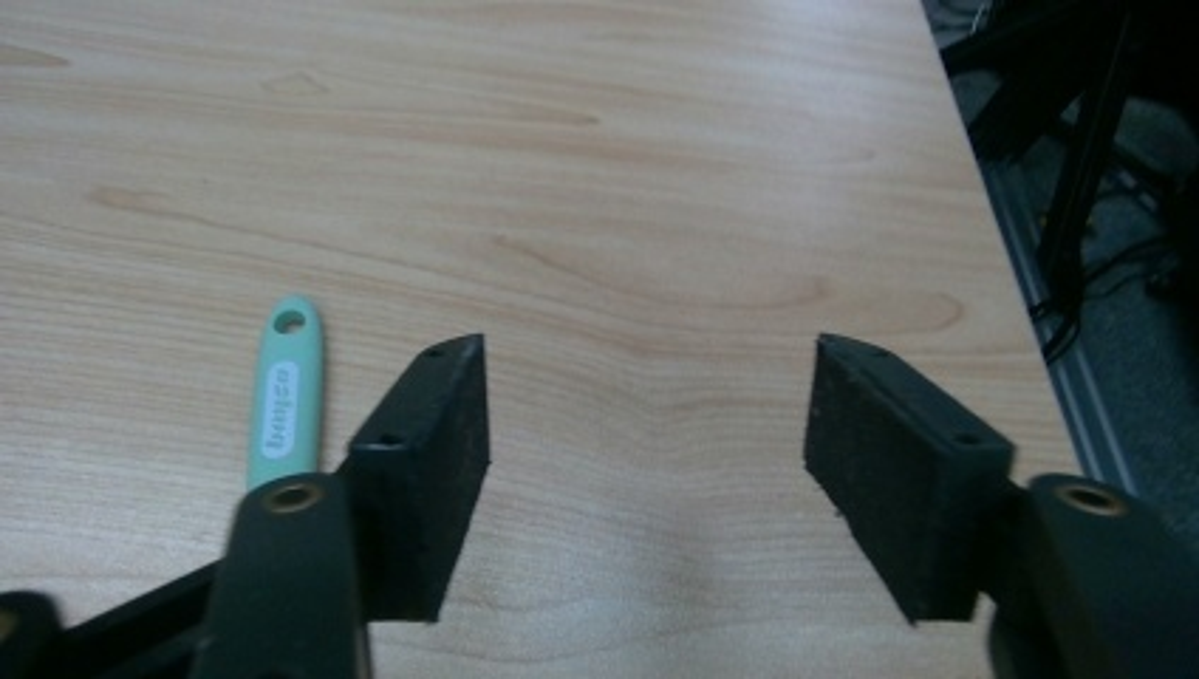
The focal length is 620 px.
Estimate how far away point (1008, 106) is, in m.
1.02
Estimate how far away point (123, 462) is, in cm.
13.6
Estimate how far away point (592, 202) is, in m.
0.19
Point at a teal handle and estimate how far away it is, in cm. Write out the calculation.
Position in the image: (289, 383)
Edges: (256, 391), (321, 396)
Apparent size = √((321 - 256)² + (396 - 391)²) = 65 px
Actual size ≈ 1.4 cm
Distance = focal length · actual size / apparent size = 620 · 1.4 / 65 = 13.4 cm
